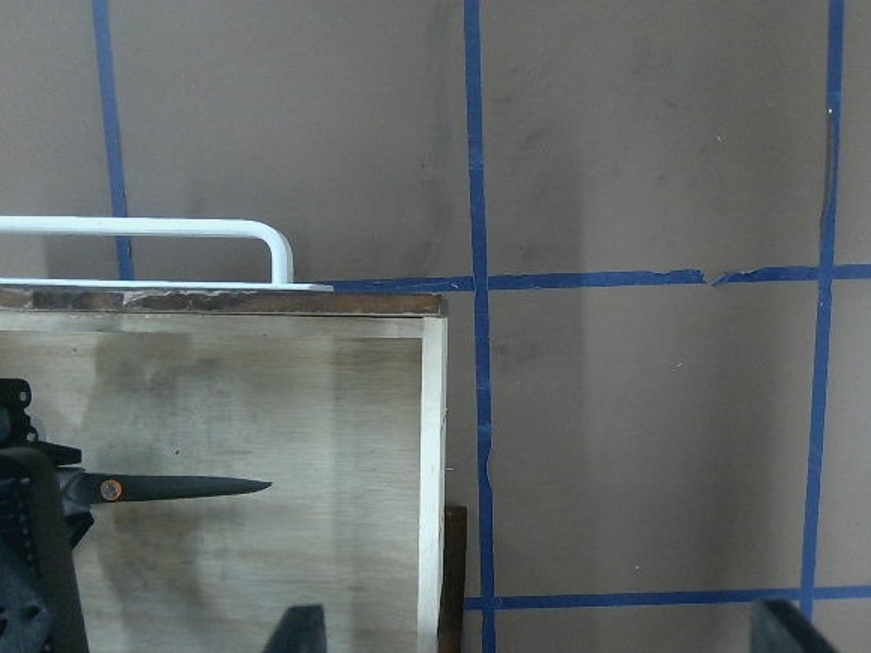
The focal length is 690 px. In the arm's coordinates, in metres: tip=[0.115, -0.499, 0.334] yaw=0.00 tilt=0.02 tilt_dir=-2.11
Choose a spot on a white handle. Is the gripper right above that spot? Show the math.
White handle: pixel (8, 224)
Spot straight below the gripper: (505, 389)
Offset right in the image ≈ -0.237 m
Offset up in the image ≈ 0.109 m
Image right, in the arm's axes = (cos(yaw), sin(yaw)) = (cos(0.00), sin(0.00)) = (1.000, 0.000)
Image up, in the arm's axes = (-sin(yaw), cos(yaw)) = (0.000, 1.000)
Move = offset right × image right + offset up × image up = -0.237 × (1.000, 0.000) + 0.109 × (0.000, 1.000) = (-0.237, 0.109) m
Target = tip + move = (0.115, -0.499) + (-0.237, 0.109) = (-0.122, -0.390) m
Distance to move = √((-0.237)² + 0.109²) = 0.261 m
Lined up (within 0.02 m)? 0.261 ≥ 0.02, so no
